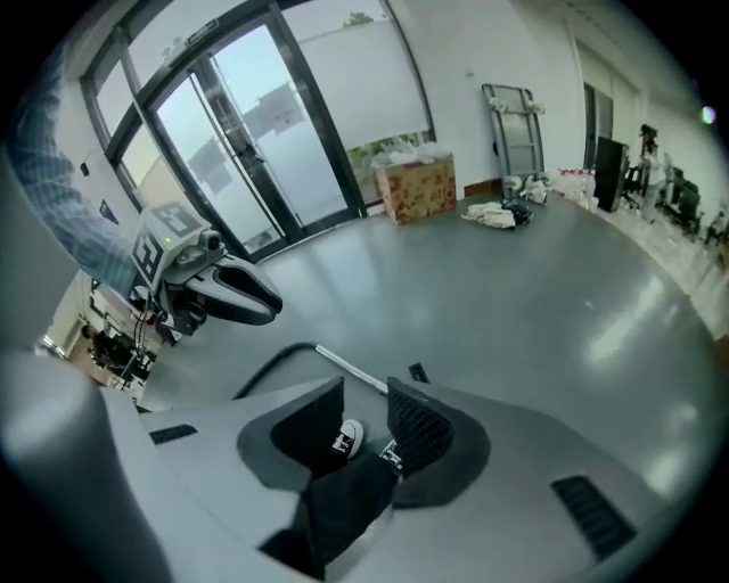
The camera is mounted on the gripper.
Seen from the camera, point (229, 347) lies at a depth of 3.5 ft.
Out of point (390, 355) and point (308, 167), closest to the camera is point (390, 355).
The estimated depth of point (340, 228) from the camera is 6.0 ft.
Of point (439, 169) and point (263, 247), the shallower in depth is point (439, 169).
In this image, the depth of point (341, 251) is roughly 4.8 ft.
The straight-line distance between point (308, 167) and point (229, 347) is 5.7 ft.
